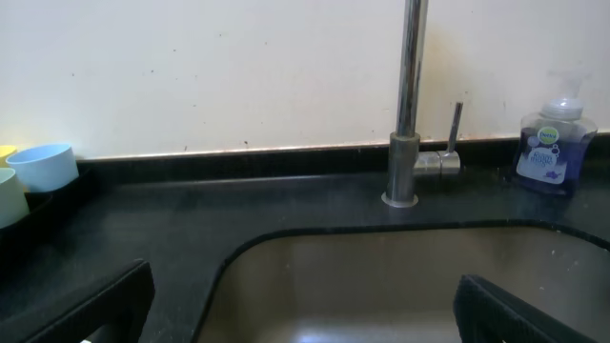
In this image, the depth of the soap bottle near (555, 148) is roughly 40.2 cm.
Along the camera's viewing axis, the faucet near (410, 105) is 36.6 cm out.
distance from the soap bottle near (555, 148) to the faucet near (410, 105) is roughly 21.0 cm
The distance from the camera to the spot at pixel (190, 84) is 45.8 cm.
Going straight from the spot at pixel (149, 45) to the spot at pixel (63, 112) covers 18.3 cm.
Seen from the camera, the spot at pixel (63, 112) lies further off than the spot at pixel (595, 313) by about 16.2 cm.
